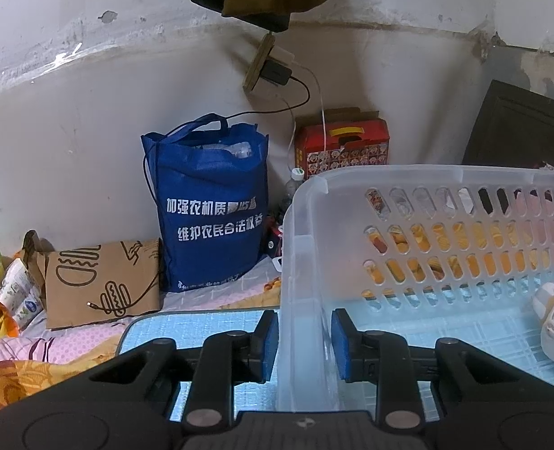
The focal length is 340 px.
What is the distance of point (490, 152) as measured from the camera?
3.094ft

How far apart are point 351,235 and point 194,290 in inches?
23.96

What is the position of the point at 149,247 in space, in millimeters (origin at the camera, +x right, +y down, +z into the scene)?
(-308, 50, 767)

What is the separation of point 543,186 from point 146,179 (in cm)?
73.7

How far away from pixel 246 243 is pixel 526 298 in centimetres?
58.5

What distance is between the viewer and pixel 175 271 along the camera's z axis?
2.371ft

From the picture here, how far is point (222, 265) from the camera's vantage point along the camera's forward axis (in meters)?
0.735

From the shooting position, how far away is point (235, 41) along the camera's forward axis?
0.659 m

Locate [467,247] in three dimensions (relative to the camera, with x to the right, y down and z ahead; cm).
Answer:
(13.9, 1.5, 21.7)

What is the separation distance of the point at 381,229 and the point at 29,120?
74.5 centimetres

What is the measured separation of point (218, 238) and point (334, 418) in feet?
2.147

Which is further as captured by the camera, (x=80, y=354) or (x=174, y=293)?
(x=174, y=293)

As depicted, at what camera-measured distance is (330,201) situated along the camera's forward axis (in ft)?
0.630

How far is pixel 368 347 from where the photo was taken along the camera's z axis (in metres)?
0.093

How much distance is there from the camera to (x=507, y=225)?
0.208 metres

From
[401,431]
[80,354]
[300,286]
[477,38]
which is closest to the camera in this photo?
[401,431]

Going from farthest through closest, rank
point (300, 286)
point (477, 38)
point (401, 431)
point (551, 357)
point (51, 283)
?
point (477, 38), point (51, 283), point (551, 357), point (300, 286), point (401, 431)

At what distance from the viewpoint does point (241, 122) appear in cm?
76.0

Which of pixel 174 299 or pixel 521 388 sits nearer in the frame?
pixel 521 388

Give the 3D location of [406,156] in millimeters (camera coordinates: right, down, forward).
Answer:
(410, -222, 1001)

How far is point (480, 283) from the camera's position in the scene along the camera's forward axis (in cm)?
22.9

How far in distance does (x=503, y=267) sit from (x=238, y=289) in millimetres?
586

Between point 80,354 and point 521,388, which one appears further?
point 80,354
